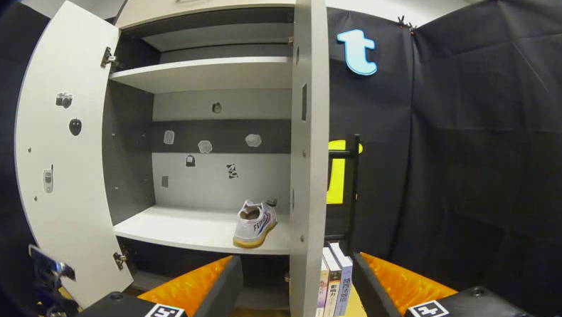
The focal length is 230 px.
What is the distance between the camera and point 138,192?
62.3 centimetres

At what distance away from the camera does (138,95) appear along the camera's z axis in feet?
1.978

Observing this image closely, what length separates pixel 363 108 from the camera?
1.031 meters

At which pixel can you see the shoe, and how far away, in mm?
[255, 224], 480 mm

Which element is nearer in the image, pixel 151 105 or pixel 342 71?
pixel 151 105

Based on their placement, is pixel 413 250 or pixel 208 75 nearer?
pixel 208 75

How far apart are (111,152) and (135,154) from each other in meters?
0.129

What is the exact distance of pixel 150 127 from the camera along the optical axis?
2.311 feet

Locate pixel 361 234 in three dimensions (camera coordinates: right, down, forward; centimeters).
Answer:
(41.2, 44.8, 108.0)

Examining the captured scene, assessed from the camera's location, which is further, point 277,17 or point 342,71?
point 342,71

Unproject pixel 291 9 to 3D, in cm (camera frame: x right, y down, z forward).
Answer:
(1.8, -39.6, 43.1)

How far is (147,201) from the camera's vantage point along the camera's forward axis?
67.8 cm

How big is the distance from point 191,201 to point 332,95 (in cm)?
79.7

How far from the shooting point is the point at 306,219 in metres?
0.204

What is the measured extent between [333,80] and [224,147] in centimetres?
64.5

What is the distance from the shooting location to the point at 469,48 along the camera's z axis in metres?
0.609

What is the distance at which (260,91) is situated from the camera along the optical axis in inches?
28.41

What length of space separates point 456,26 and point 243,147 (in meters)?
1.139
